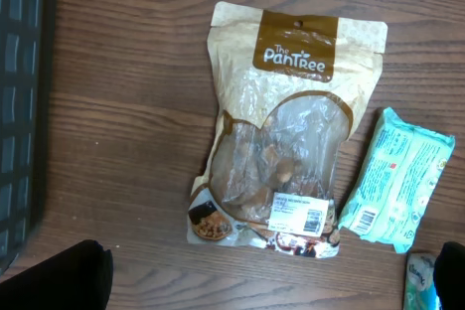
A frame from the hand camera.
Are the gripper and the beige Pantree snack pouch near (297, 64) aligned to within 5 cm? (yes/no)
Yes
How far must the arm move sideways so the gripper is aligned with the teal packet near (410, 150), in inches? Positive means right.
5.3
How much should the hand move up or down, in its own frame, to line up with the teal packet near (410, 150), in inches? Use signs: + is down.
2.4
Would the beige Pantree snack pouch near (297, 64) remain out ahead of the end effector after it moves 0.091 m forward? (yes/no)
Yes
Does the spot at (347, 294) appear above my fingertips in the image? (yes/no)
No
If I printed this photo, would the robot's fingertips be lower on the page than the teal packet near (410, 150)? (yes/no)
Yes
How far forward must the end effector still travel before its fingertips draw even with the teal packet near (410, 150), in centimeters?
19.0
